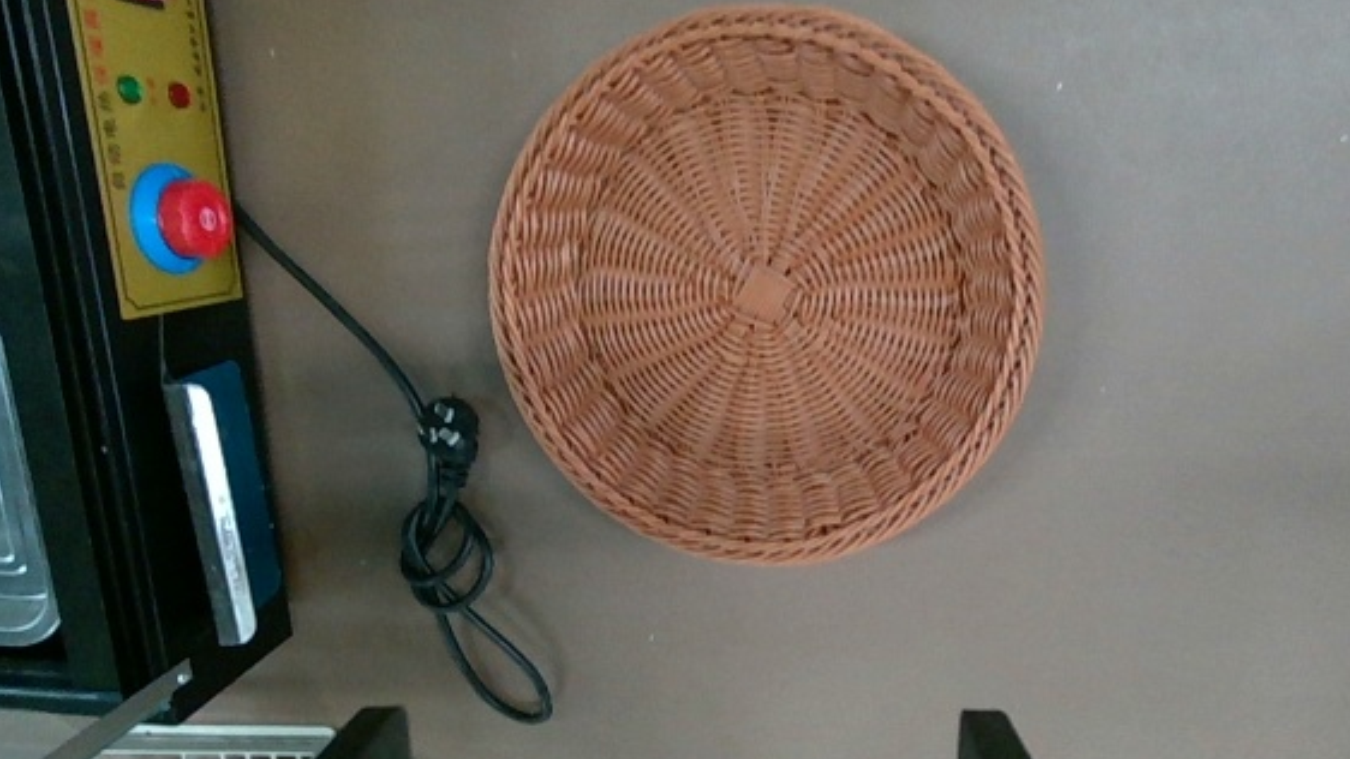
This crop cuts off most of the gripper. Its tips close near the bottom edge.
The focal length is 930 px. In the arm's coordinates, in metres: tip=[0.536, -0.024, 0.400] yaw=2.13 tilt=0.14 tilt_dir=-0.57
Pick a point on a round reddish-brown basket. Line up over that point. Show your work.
Round reddish-brown basket: pixel (767, 255)
Going straight down, the gripper lands at: (819, 367)
Gap right in the picture: about -0.028 m
Gap up in the picture: about 0.064 m
Picture right, in the arm's axes = (cos(yaw), sin(yaw)) = (cos(2.13), sin(2.13)) = (-0.531, 0.848)
Picture up, in the arm's axes = (-sin(yaw), cos(yaw)) = (-0.848, -0.531)
Move = gap right * picture right + gap up * picture up = -0.028 * (-0.531, 0.848) + 0.064 * (-0.848, -0.531) = (-0.039, -0.058) m
Target = tip + move = (0.536, -0.024) + (-0.039, -0.058) = (0.497, -0.082) m
Length of the move = sqrt((-0.039)^2 + (-0.058)^2) = 0.070 m
Lined up before the move (within 0.02 m)? 0.070 >= 0.02, so no
